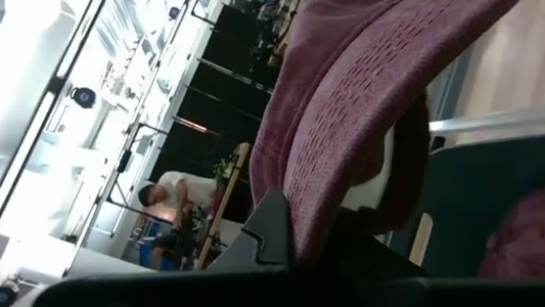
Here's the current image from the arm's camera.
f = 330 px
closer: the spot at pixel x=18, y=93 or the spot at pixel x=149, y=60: spot at pixel x=18, y=93
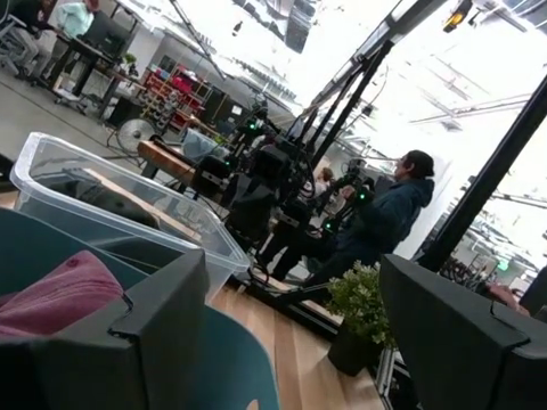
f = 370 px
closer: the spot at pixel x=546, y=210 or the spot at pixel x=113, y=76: spot at pixel x=546, y=210
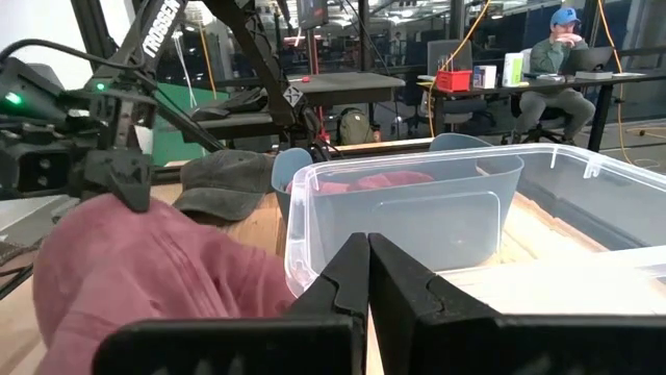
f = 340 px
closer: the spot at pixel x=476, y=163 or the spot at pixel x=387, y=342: spot at pixel x=387, y=342
